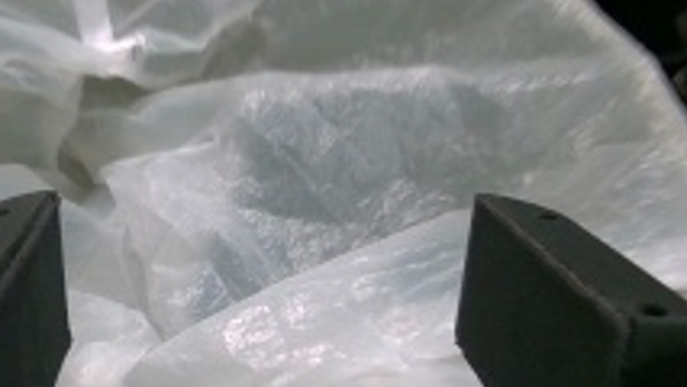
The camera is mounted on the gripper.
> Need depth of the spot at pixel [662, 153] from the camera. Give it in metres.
0.185 metres.
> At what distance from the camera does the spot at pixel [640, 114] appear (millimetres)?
Close to 192 millimetres.
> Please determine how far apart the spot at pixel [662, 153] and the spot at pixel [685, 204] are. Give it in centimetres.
1.5 centimetres or so.
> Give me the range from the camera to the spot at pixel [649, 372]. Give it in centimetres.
Estimated at 8.1 centimetres.
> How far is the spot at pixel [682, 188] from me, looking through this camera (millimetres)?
About 179 millimetres.
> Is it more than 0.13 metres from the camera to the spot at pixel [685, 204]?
Yes.
